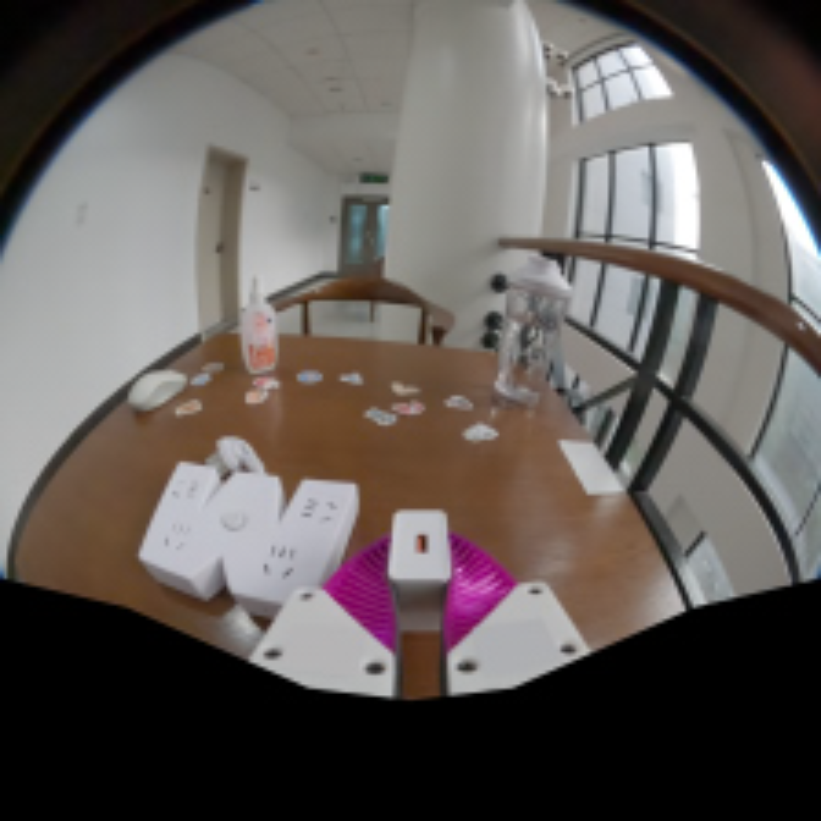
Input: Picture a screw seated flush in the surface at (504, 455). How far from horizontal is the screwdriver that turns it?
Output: Approximately 90 deg.
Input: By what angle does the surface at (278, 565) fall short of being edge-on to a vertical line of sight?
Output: Approximately 89 deg.
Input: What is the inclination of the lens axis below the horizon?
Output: Approximately 29 deg.
